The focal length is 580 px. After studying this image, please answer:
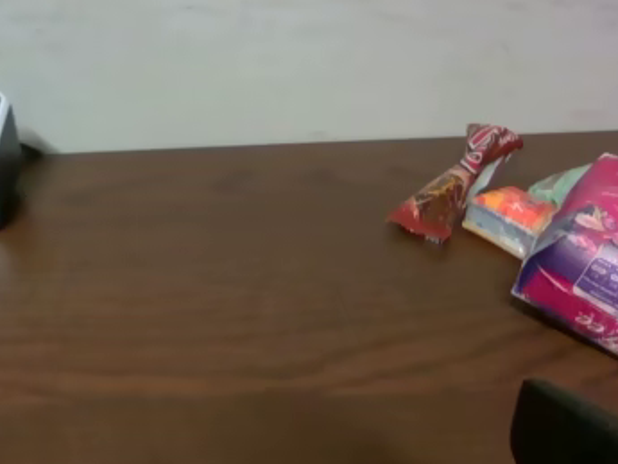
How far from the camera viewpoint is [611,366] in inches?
14.10

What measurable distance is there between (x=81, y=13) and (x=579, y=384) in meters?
0.493

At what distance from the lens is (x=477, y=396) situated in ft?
1.086

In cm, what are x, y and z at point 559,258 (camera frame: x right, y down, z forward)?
(13.4, 1.5, 34.8)

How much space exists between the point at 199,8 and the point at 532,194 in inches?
13.01

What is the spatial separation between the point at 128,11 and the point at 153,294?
294 millimetres

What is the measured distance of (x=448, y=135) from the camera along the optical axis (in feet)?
2.112

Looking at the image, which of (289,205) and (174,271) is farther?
(289,205)

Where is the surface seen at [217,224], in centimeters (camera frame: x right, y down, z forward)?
(-7.6, -0.6, 47.2)

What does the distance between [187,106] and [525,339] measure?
1.246 ft

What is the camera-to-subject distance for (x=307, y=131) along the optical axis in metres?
0.617

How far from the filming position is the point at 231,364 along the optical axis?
0.337 m

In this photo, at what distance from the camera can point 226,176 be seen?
54.8 centimetres

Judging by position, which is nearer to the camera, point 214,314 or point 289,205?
point 214,314

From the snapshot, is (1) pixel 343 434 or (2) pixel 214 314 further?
(2) pixel 214 314

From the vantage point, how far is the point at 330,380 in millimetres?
332

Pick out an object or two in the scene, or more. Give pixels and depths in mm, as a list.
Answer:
- wrapper [457,183]: 479 mm

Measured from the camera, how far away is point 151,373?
0.325 m
